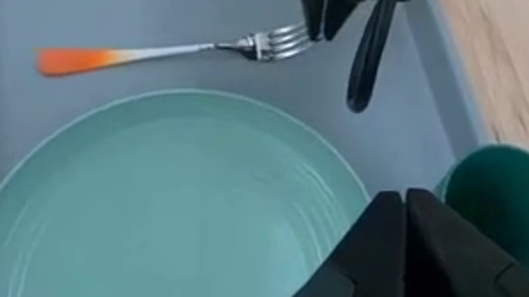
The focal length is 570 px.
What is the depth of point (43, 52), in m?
0.416
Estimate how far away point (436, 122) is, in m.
0.455
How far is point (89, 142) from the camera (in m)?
0.372
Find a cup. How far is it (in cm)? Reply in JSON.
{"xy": [503, 188], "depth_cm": 36.1}
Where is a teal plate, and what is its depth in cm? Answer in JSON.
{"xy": [161, 223], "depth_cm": 37.6}
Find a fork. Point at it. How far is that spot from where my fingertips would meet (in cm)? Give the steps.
Where the fingertips would meet: at (397, 213), depth ≈ 10.9 cm
Fork: at (275, 45), depth ≈ 45.4 cm
Forward = object depth − fingertip depth = 45.4 − 10.9 = 34.5 cm
Right of the fingertips ≈ -6.4 cm
Down from the fingertips ≈ -7.6 cm
Straight-line distance = √(forward² + right² + down²) = √(34.5² + (-6.4)² + (-7.6)²) = 35.9 cm
